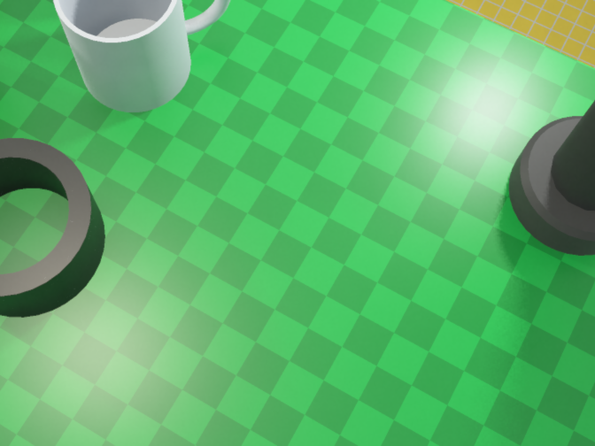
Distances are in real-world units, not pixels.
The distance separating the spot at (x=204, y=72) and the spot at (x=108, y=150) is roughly 3.5 inches.
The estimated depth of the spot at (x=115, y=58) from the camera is 20.3 inches.
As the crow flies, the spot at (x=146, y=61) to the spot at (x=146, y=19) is 3.5 inches.
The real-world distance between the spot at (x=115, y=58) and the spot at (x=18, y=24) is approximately 5.2 inches.
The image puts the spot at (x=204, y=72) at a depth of 23.3 inches.
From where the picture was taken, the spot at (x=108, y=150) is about 22.4 inches away.
